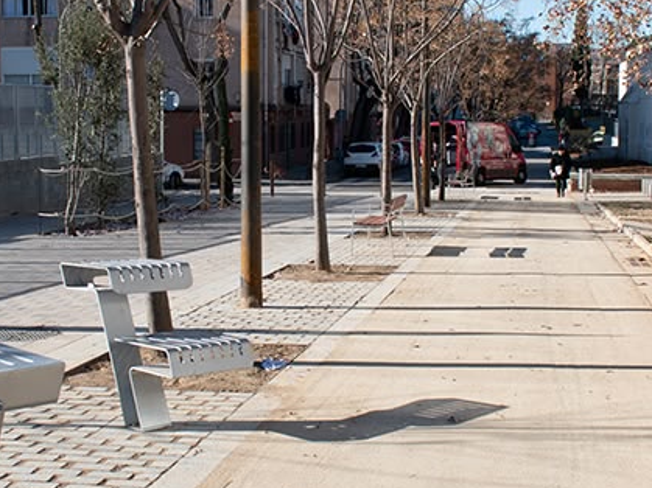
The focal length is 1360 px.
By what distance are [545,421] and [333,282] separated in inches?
320

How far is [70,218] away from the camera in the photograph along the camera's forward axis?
78.6 ft

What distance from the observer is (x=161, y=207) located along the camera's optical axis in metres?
29.6

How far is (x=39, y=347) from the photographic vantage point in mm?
10950

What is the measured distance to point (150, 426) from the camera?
25.1 feet

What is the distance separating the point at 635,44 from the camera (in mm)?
31053

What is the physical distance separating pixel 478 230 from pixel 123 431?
18.9 meters

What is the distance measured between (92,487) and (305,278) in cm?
1008

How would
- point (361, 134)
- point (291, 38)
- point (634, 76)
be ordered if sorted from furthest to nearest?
point (361, 134), point (291, 38), point (634, 76)

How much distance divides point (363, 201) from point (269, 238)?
14.6 meters

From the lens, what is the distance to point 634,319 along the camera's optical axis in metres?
13.2

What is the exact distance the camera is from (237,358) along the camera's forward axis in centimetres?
747

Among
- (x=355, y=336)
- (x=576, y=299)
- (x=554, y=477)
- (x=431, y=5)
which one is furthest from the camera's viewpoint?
(x=431, y=5)

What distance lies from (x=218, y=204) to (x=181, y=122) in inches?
856

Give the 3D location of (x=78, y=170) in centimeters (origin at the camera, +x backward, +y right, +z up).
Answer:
(-2435, -446, 133)

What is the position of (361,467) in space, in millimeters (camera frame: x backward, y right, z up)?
(-7014, 185, -1156)

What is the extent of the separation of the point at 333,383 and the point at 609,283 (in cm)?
801

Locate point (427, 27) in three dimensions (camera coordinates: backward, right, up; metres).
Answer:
(-29.42, 2.18, 4.68)

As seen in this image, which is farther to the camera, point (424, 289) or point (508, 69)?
point (508, 69)

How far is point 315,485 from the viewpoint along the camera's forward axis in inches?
261

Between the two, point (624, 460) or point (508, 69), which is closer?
point (624, 460)

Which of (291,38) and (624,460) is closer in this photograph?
(624,460)

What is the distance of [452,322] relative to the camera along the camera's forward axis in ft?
41.5
